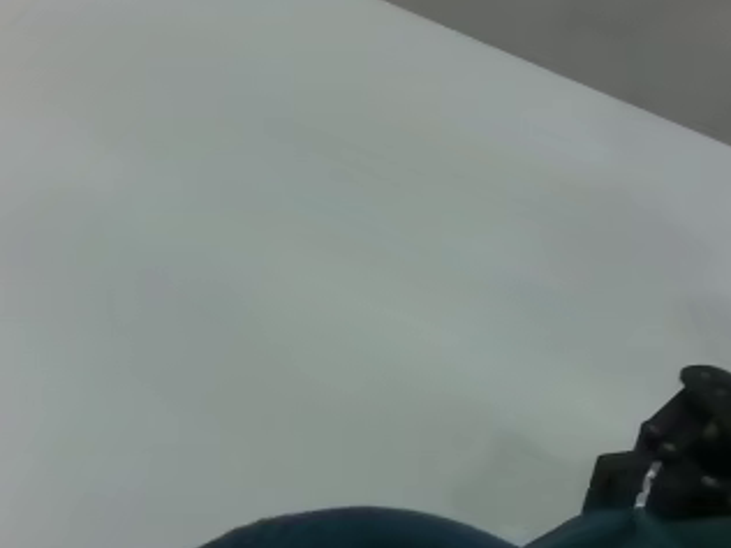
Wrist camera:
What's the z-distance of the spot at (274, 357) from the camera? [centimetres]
53.7

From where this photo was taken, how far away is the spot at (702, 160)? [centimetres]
78.4

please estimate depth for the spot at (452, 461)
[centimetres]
52.4

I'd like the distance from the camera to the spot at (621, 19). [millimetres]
1666

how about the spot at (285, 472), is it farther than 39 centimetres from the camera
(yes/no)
Yes.

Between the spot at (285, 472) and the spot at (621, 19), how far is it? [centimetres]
126.9

